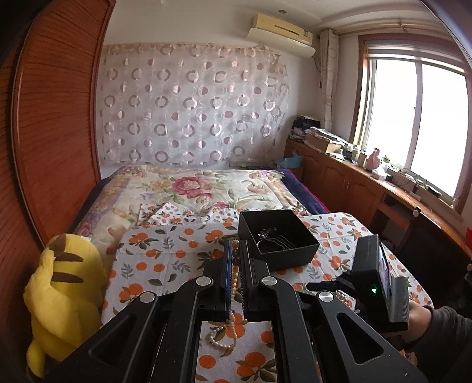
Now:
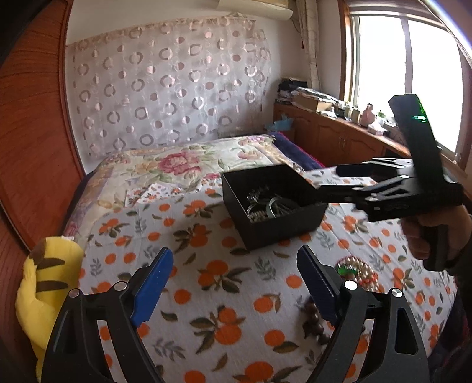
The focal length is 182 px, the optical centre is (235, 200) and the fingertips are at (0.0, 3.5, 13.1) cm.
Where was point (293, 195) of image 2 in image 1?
[294, 237]
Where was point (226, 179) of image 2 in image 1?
[243, 217]
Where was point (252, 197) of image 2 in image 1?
[262, 235]
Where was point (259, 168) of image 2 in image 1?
[270, 211]
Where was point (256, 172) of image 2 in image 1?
[267, 213]
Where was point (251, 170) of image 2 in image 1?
[263, 212]
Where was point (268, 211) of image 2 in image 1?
[273, 247]
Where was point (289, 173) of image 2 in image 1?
[293, 219]
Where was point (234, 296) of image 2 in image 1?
[242, 305]
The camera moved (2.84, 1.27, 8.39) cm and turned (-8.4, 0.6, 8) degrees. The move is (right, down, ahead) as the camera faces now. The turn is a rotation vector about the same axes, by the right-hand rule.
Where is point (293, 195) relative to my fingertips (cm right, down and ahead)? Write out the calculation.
Match in image 1: (294, 237)
Lens distortion: small
Without the rotation = (294, 237) rotated by (8.4, -0.6, -8) degrees = (294, 202)
Disparity in y = 202 − 195 = 7 px, too small to triangulate
Estimated depth ≈ 31.5 cm
Right of the camera ≈ 10.4 cm
Down from the camera ≈ -0.9 cm
From the fingertips = (right, down, depth) − fingertips = (10.4, -0.9, 31.5) − (0.0, 3.5, 13.1) = (10.4, -4.4, 18.4) cm
Between the fingers? no
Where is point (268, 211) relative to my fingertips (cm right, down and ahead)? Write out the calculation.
Match in image 1: (273, 247)
Lens distortion: small
Without the rotation = (273, 247) rotated by (8.4, -0.6, -8) degrees = (274, 214)
Disparity in x = 274 − 268 = 6 px, too small to triangulate
Estimated depth ≈ 27.2 cm
Right of the camera = (x − centre x) × depth ÷ focal length = (268 − 235) × 27.2 ÷ 182 = 4.9 cm
Down from the camera = (y − centre y) × depth ÷ focal length = (211 − 200) × 27.2 ÷ 182 = 1.6 cm
From the fingertips = (right, down, depth) − fingertips = (4.9, 1.6, 27.2) − (0.0, 3.5, 13.1) = (4.9, -1.9, 14.1) cm
Between the fingers? no
